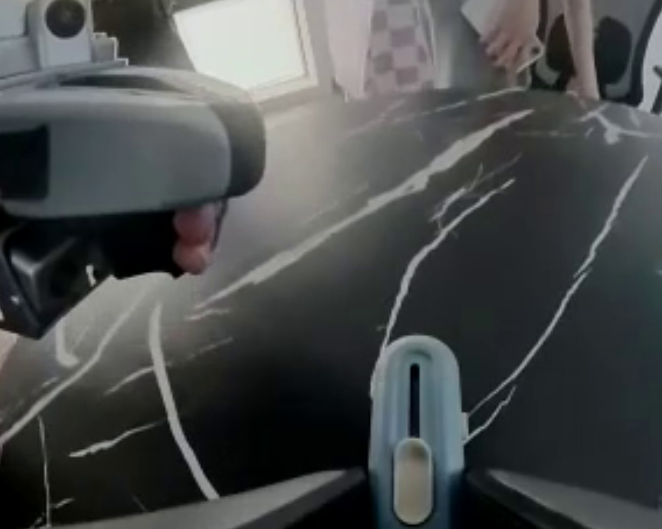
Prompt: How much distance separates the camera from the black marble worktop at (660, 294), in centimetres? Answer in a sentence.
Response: I'd say 14.7 cm.

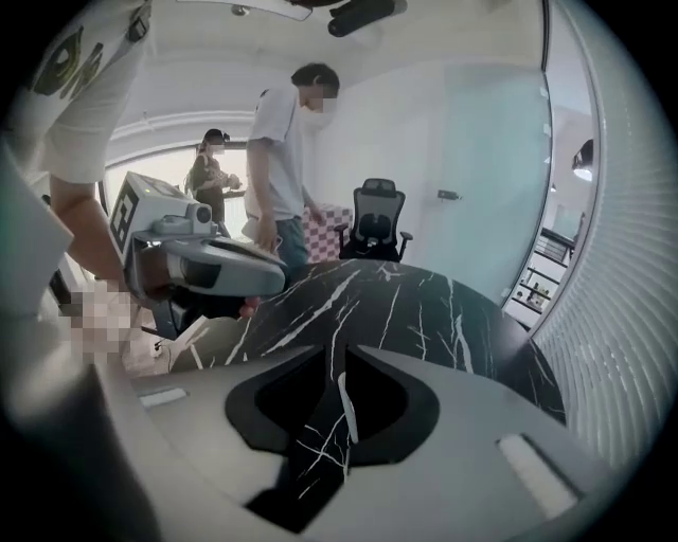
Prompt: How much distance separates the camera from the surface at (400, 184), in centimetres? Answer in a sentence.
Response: I'd say 166.2 cm.

